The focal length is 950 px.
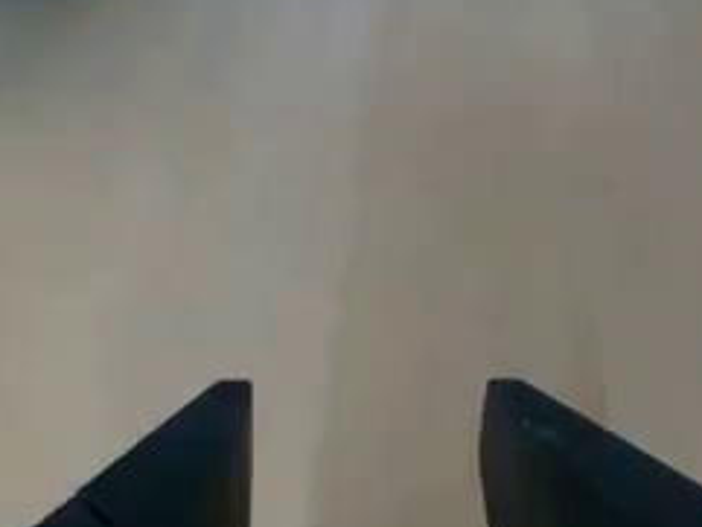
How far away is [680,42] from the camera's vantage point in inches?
7.51

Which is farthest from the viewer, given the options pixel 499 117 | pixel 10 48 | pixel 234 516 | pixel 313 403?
pixel 10 48

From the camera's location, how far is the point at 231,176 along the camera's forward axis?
0.622 feet

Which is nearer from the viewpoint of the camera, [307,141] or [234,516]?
[234,516]

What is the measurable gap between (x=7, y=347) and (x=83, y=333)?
0.050 feet

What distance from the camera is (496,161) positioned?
0.599ft

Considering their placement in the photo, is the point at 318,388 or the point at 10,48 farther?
the point at 10,48

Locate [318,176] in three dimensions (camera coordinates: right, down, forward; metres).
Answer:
(-0.007, -0.017, 0.187)

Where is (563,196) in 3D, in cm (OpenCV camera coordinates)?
(3.9, -1.2, 17.7)

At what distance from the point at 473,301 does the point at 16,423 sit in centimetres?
8.6

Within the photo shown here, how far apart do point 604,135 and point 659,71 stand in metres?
0.019

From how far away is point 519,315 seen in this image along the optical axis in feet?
0.547

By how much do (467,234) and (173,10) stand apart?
0.091 m

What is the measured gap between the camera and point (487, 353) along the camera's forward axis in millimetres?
164

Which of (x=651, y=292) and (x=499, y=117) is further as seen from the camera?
(x=499, y=117)

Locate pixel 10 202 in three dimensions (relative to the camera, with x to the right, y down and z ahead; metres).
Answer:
(-0.072, -0.013, 0.194)

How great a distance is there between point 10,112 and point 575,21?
0.405 ft

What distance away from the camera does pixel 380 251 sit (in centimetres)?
17.7

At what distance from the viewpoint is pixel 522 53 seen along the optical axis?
19.5 centimetres

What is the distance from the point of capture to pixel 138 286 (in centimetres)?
17.9

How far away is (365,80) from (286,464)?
0.271 feet

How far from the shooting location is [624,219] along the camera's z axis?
6.81 inches

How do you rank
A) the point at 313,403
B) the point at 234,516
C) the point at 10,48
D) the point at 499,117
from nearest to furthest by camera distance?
the point at 234,516, the point at 313,403, the point at 499,117, the point at 10,48
